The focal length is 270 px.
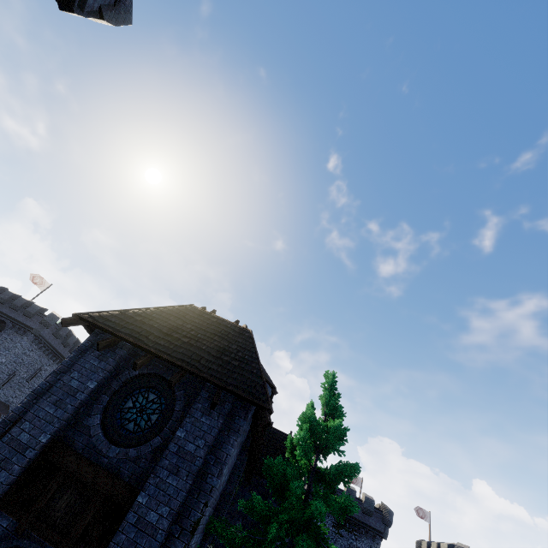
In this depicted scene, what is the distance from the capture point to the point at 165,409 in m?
8.16

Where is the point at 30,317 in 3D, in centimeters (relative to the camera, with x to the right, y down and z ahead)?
(-3281, 582, 3691)

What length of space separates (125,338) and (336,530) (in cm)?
4202

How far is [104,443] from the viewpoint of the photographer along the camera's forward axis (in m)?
7.31

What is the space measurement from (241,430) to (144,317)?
539 cm

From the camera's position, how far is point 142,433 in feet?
25.3

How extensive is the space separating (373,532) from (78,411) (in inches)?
1711

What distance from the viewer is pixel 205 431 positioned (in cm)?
750

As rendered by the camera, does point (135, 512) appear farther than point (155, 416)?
No

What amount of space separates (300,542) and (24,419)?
793 centimetres

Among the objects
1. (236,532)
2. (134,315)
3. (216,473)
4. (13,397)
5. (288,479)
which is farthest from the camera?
(13,397)

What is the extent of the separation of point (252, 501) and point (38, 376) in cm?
4560

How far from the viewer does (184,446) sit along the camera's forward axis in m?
7.23

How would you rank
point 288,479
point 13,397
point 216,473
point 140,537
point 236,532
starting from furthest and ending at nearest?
point 13,397 > point 288,479 > point 236,532 > point 216,473 > point 140,537

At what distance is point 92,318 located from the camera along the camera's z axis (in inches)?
361

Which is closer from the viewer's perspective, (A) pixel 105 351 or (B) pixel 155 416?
(B) pixel 155 416

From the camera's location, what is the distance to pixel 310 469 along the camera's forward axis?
10523 millimetres

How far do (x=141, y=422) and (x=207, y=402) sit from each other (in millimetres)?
2014

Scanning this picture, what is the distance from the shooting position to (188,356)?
8.90m

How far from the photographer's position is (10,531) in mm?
6105

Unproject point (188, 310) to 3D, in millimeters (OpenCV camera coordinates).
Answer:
(-3673, 1569, 11812)

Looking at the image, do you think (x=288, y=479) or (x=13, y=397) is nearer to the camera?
(x=288, y=479)

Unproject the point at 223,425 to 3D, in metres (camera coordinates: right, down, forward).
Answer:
(-1.43, 4.32, 7.84)
